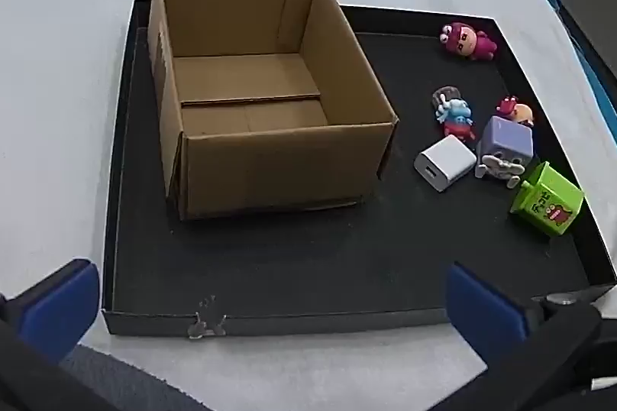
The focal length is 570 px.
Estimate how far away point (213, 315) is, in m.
0.356
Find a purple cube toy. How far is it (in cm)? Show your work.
Position in the image: (507, 146)
Endpoints: (498, 178), (512, 120)
Size in pixels = √((512 - 498)² + (178 - 120)²) = 60 px
Physical size ≈ 5.3 cm
Distance from the camera = focal length × physical size / size in pixels = 570 × 5.3 / 60 = 50.4 cm
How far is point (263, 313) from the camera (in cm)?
38.3
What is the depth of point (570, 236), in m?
0.461
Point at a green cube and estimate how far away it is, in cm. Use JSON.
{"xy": [549, 201], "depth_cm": 43.5}
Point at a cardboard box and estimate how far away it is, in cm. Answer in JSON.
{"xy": [273, 111], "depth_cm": 49.0}
